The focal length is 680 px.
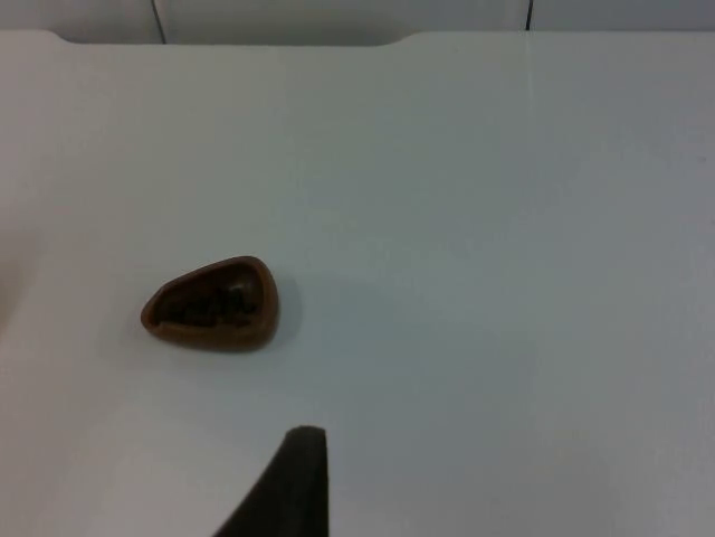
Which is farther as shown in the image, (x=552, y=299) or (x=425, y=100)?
(x=425, y=100)

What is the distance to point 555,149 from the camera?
0.591 m

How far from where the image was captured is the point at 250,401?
1.469ft

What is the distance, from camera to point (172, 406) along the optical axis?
1.472 feet

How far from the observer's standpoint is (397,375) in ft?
1.487

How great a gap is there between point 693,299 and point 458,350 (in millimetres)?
170

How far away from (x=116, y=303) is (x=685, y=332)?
402mm

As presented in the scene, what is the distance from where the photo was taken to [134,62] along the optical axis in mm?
720

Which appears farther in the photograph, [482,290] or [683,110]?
[683,110]

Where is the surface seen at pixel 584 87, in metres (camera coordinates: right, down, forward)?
(0.215, -0.188, 0.645)

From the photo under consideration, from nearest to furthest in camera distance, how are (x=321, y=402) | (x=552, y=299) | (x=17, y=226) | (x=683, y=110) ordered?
(x=321, y=402) → (x=552, y=299) → (x=17, y=226) → (x=683, y=110)

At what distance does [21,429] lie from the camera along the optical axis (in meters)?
0.445

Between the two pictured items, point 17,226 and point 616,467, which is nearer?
point 616,467

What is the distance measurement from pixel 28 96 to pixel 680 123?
0.621 metres

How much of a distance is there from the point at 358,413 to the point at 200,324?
13.0 cm

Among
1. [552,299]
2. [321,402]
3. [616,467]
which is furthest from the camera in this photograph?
[552,299]

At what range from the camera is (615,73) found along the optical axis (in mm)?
657

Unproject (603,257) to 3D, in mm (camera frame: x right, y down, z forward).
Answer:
(184, -22, 508)

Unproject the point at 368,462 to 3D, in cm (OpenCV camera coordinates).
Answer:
(0.7, 10.6, 41.5)

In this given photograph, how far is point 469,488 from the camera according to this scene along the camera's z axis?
0.401m

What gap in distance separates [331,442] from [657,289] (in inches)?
10.08

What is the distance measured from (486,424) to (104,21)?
2.015 ft

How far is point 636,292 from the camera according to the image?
0.486 metres
